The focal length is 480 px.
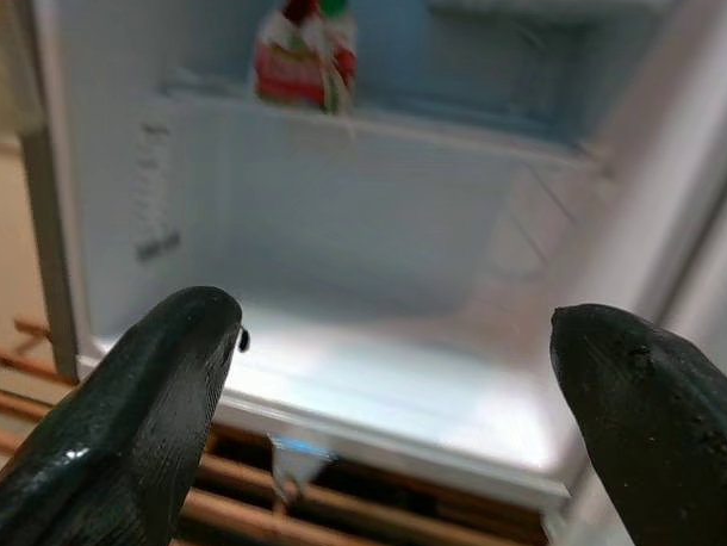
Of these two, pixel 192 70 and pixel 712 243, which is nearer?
pixel 712 243

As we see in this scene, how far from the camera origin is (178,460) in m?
0.073

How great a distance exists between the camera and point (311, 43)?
1.143 feet

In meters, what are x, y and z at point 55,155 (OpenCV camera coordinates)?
(-0.197, -0.075, 0.301)

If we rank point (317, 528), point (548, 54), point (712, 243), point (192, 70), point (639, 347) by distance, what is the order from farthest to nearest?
point (548, 54) > point (192, 70) > point (317, 528) > point (712, 243) > point (639, 347)

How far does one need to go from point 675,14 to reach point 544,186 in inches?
6.17

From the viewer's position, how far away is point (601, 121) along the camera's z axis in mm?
367

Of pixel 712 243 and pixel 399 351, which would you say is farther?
pixel 399 351

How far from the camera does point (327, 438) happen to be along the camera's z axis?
335 millimetres

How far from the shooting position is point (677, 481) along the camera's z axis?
6.7 cm

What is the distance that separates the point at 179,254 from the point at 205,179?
0.075 meters

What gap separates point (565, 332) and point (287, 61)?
1.057 feet

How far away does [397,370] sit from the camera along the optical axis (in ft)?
1.295

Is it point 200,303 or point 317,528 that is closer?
point 200,303

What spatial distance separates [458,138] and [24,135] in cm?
28.4

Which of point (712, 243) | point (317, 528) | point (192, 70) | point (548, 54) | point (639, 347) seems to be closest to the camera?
point (639, 347)

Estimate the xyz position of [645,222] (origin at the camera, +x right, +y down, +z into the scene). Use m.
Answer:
(0.160, -0.029, 0.273)

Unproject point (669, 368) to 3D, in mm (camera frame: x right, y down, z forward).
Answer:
(44, 14, 69)

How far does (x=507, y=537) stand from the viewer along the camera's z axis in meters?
0.320

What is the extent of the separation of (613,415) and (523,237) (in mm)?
380

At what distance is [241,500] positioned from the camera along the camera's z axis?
323mm

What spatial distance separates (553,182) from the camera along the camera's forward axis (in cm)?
41.2

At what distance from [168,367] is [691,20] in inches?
12.88
